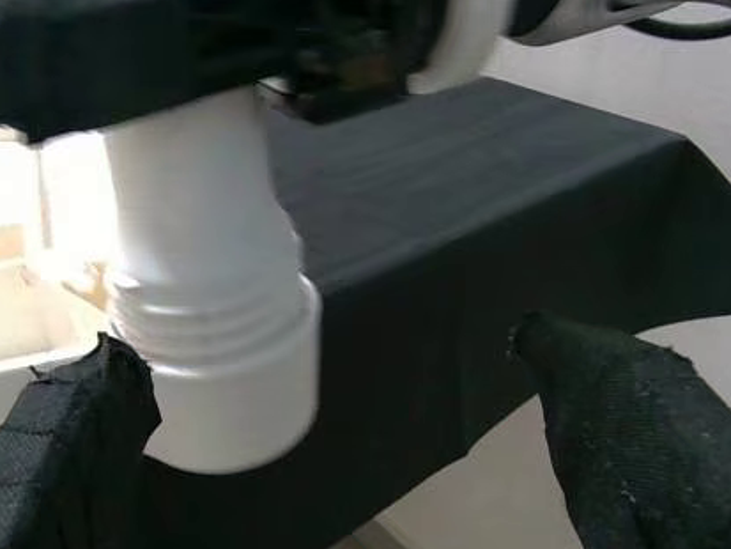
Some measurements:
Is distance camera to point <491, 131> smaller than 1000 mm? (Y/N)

Y.

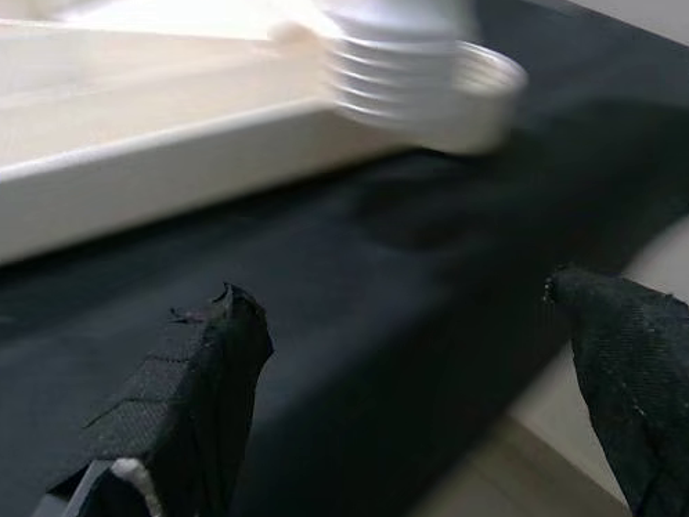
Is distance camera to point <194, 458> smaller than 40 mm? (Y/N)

N.

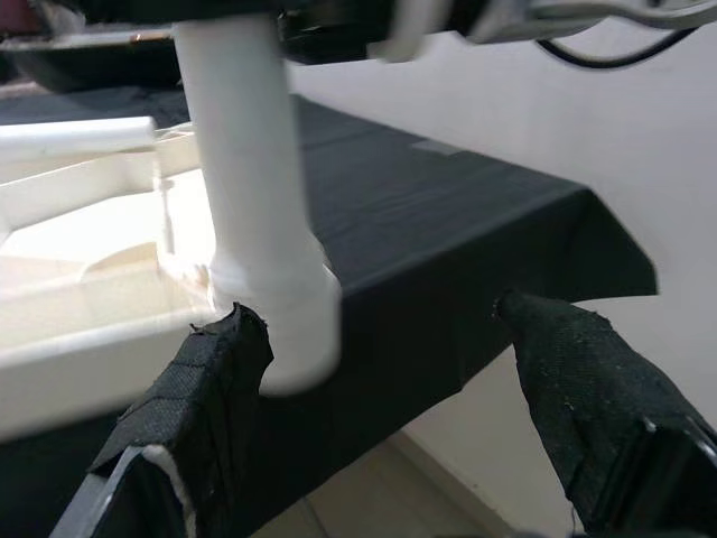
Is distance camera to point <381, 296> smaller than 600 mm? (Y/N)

Y.

